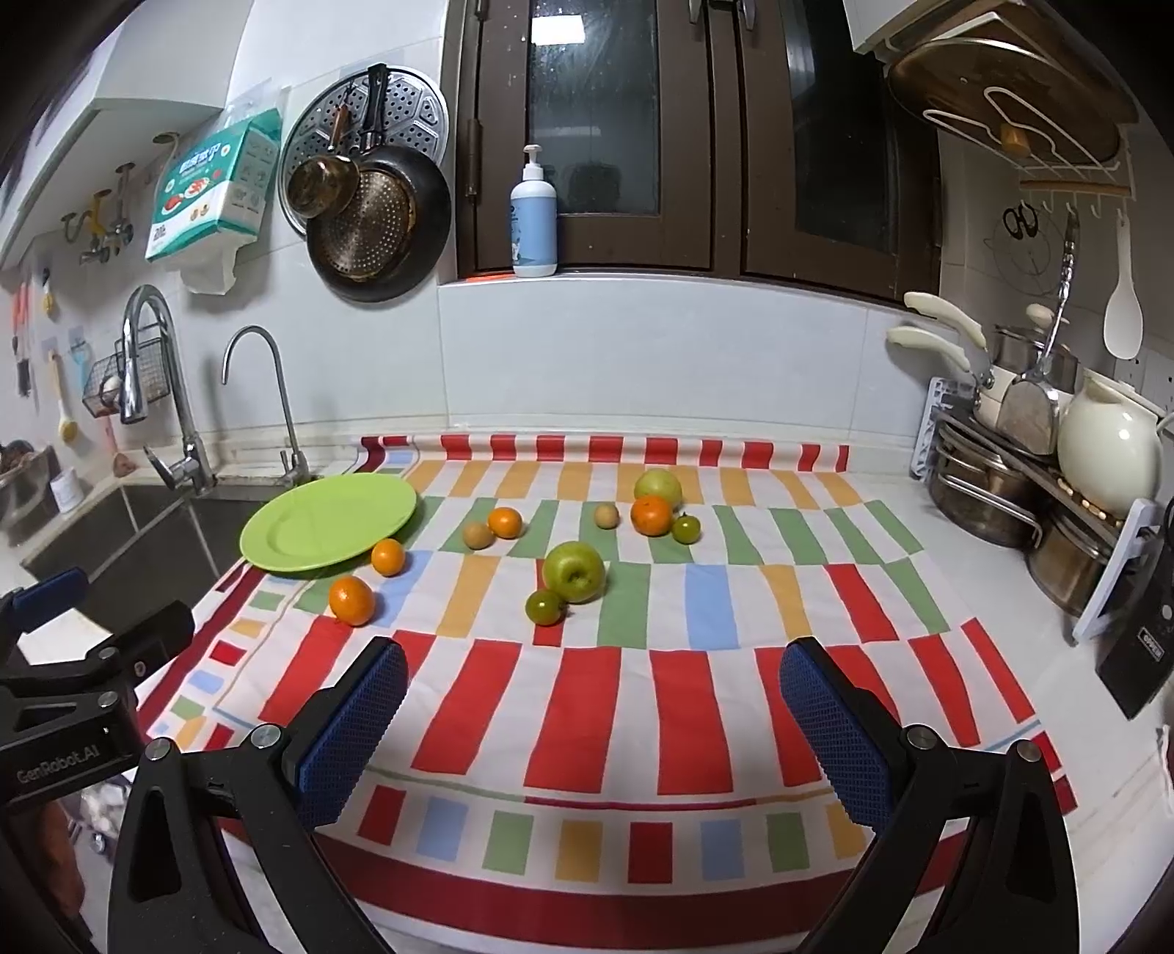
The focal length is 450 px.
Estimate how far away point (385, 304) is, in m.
0.538
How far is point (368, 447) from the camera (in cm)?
62.0
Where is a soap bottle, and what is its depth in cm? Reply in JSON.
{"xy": [532, 200], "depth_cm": 47.0}
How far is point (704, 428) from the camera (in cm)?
60.1
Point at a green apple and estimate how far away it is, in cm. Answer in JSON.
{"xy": [572, 568], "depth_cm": 34.5}
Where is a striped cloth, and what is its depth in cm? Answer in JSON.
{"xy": [609, 776], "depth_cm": 22.5}
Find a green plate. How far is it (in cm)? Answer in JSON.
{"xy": [320, 525], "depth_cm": 45.3}
